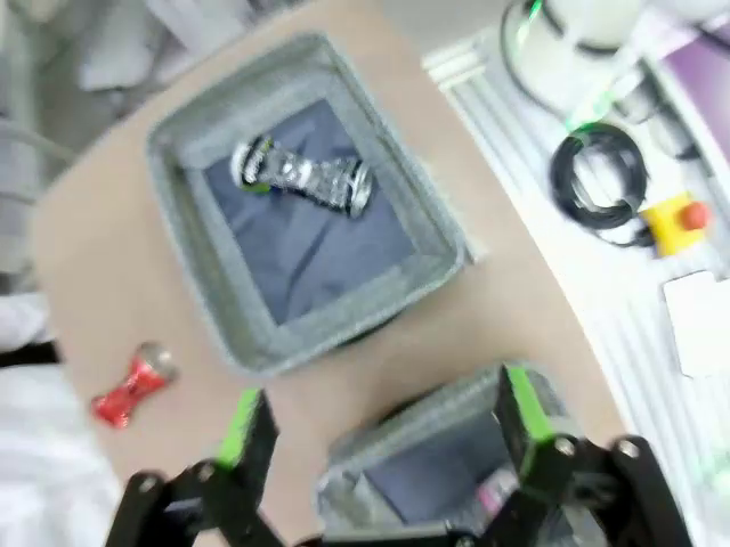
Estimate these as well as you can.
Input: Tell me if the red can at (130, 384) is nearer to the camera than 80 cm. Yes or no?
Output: Yes.
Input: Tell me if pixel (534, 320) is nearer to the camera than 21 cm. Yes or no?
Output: No.
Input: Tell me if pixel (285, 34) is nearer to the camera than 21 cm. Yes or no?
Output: No.
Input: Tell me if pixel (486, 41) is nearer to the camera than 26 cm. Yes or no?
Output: No.
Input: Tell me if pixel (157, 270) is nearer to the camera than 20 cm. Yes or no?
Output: No.
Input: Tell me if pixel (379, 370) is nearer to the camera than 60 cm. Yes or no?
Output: Yes.
